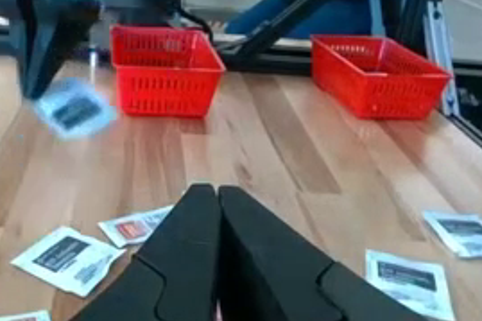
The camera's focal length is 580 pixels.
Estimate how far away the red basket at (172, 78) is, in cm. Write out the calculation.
Real size ~ 10.6 cm
Edges: (117, 70), (221, 74)
Apparent size = sqrt((221 - 117)**2 + (74 - 70)**2) = 104 px
Distance from the camera = focal length * real size / apparent size = 580 * 10.6 / 104 = 59.1 cm
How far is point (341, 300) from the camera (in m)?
0.064
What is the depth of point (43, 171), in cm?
49.0
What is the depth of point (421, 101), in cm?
65.1
